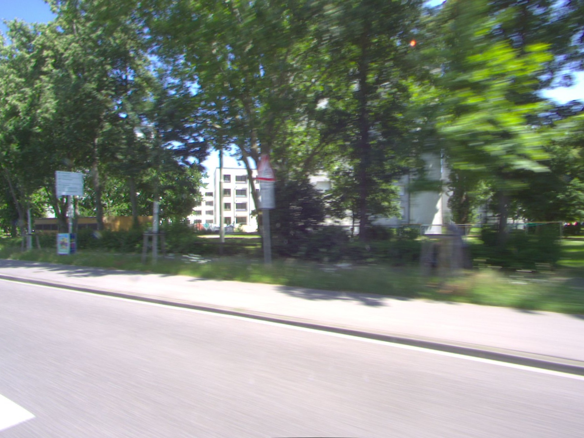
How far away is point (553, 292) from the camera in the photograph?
6.49m

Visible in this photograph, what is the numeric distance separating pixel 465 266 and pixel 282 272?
4950mm

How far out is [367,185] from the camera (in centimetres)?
1286

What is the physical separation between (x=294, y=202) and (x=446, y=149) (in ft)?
26.1

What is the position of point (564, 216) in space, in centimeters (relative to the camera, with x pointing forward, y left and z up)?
(3565, -2846, 24)

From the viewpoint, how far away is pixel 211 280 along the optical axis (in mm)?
9782

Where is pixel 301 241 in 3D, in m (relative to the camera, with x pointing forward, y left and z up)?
(14.55, -0.39, -0.89)

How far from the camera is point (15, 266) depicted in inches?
578

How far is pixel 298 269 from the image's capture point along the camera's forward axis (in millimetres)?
9484

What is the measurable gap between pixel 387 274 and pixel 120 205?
61.8 meters

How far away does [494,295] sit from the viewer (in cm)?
632

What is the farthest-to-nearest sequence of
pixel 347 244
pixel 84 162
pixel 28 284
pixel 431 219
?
pixel 431 219
pixel 84 162
pixel 347 244
pixel 28 284

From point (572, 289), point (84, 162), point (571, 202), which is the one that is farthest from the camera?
point (571, 202)

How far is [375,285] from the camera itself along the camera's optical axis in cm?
778

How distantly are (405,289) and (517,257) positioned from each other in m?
4.88

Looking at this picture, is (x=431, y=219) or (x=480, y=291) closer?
(x=480, y=291)

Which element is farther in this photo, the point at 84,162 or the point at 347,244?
the point at 84,162

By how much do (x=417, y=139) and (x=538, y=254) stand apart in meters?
5.20

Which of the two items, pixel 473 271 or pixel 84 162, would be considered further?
pixel 84 162

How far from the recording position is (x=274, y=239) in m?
14.9

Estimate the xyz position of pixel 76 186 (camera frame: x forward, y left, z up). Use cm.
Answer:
(1681, 964, 140)

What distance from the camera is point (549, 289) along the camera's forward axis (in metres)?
6.15

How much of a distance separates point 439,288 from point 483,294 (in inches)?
57.6
